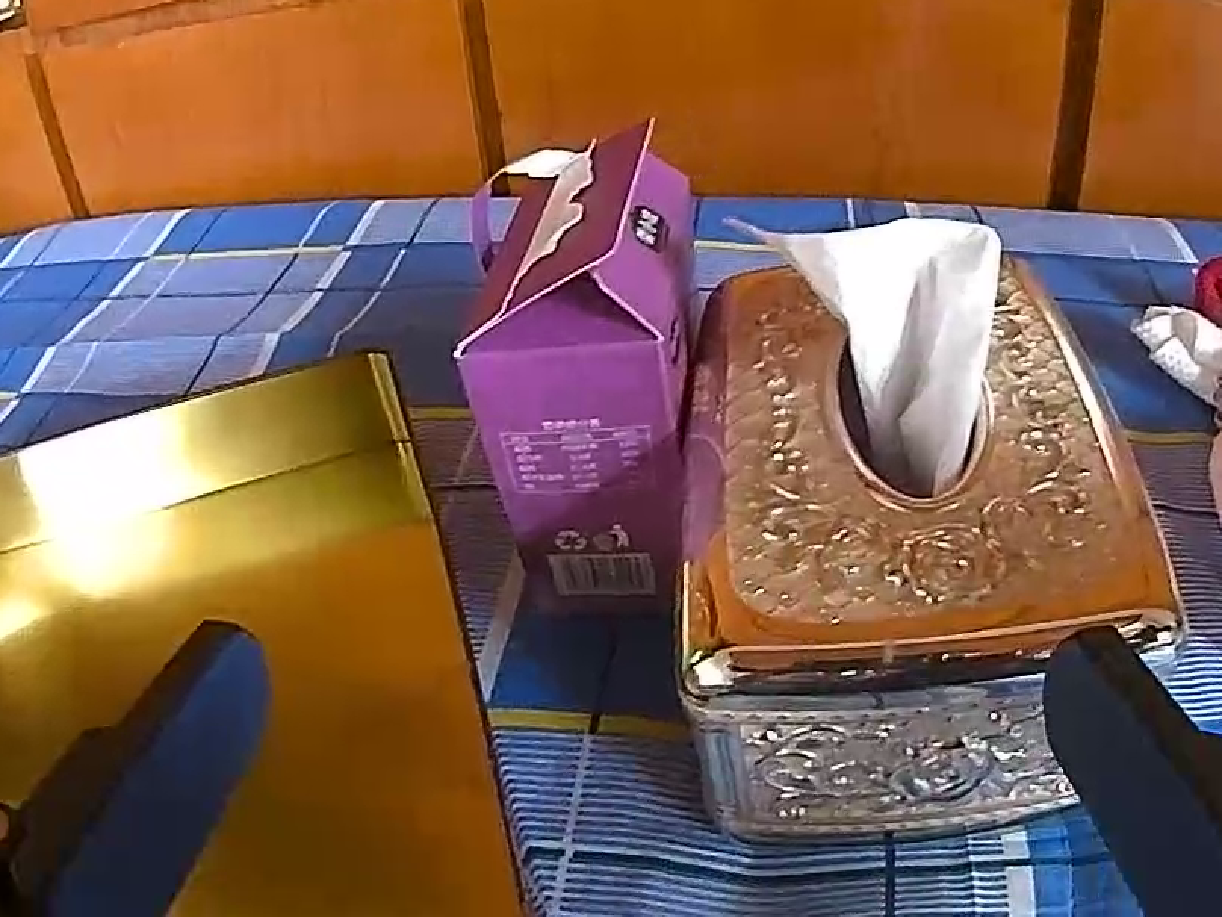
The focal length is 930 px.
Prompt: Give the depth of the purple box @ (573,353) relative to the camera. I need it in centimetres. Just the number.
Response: 25.2

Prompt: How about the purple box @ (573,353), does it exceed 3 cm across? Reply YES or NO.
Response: YES

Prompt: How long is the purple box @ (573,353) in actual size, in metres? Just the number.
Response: 0.146

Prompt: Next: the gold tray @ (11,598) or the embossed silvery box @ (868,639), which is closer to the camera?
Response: embossed silvery box

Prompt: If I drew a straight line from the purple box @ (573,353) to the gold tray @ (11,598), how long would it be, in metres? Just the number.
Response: 0.303

